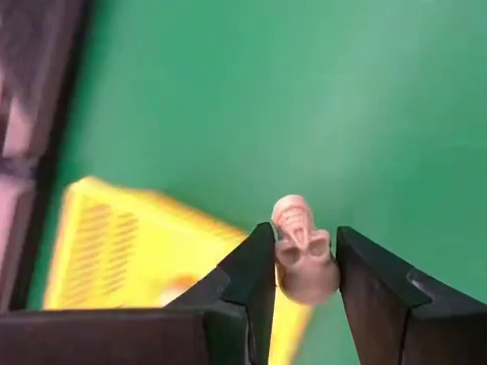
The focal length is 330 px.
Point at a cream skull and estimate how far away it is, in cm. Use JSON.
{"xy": [302, 273], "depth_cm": 9.0}
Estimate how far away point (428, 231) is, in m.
0.180
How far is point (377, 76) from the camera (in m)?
0.185
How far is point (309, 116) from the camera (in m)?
0.195
